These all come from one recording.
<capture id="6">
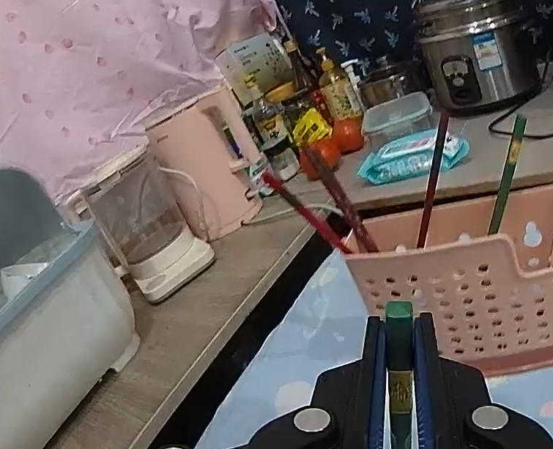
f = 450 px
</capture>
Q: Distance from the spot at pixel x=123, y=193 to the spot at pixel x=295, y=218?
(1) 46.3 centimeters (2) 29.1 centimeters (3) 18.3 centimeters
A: (2)
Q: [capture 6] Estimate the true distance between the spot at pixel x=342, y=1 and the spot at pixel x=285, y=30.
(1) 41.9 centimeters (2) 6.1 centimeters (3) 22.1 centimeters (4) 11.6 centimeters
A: (3)
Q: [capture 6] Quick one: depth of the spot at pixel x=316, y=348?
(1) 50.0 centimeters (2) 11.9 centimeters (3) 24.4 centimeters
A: (1)
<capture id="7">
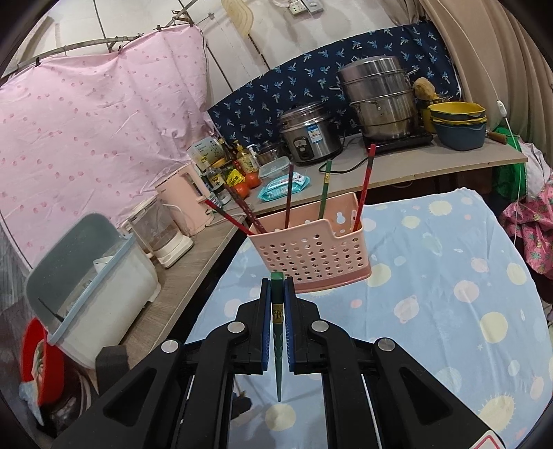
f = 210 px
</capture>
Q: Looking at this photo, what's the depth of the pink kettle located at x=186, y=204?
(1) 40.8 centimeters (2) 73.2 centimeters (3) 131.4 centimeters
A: (2)
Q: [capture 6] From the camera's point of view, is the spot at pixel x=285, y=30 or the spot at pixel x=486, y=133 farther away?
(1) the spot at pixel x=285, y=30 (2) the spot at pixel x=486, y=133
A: (1)
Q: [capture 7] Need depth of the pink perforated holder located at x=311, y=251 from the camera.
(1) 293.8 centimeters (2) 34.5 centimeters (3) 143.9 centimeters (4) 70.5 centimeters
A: (2)
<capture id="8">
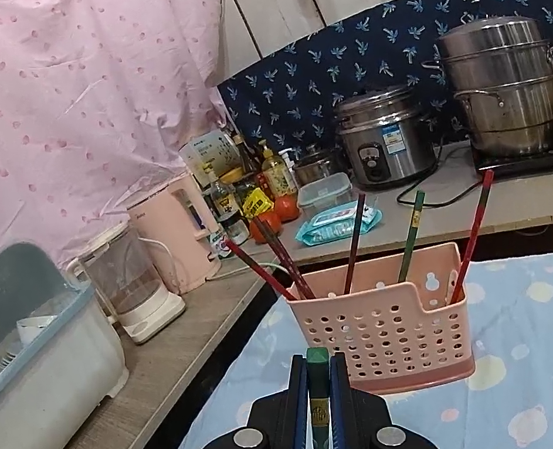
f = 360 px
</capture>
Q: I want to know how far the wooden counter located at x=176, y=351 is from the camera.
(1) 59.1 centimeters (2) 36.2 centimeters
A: (1)
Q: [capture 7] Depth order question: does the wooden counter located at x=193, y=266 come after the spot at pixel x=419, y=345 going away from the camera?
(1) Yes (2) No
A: (1)
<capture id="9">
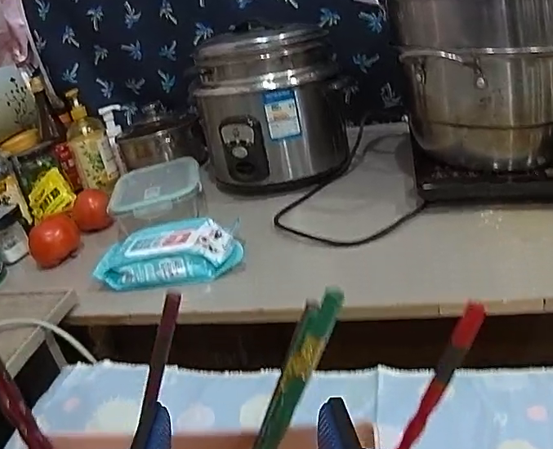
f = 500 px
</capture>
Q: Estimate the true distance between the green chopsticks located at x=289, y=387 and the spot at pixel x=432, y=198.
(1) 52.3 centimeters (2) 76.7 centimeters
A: (1)
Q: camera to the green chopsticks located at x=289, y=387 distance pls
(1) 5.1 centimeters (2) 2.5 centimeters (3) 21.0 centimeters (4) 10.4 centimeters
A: (3)
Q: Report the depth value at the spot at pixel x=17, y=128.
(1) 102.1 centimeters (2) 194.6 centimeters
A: (1)
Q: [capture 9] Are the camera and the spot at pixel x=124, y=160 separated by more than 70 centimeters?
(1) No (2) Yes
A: (2)
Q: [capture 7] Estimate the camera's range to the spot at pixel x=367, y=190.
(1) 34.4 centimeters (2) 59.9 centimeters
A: (2)
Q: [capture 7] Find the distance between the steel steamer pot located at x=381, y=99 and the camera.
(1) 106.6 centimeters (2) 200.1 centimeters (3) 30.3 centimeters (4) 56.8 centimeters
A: (4)
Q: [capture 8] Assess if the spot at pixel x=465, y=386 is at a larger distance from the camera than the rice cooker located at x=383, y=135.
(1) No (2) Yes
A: (1)
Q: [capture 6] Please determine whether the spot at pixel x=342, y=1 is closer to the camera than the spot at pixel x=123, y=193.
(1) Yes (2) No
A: (2)
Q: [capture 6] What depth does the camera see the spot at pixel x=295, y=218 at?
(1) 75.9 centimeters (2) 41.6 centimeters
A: (1)
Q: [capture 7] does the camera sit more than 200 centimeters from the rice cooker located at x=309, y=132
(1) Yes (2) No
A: (2)
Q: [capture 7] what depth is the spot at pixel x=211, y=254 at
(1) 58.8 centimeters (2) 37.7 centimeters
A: (1)
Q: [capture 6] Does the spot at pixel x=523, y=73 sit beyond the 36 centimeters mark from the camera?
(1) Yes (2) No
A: (1)
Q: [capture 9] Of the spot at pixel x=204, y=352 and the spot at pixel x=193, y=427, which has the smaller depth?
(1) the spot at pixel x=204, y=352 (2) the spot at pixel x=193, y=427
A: (2)
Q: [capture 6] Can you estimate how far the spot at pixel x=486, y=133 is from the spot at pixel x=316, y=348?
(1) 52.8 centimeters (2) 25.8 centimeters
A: (1)
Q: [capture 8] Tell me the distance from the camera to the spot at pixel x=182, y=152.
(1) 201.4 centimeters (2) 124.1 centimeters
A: (2)
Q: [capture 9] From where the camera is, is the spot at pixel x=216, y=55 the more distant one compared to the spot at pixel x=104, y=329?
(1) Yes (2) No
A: (1)
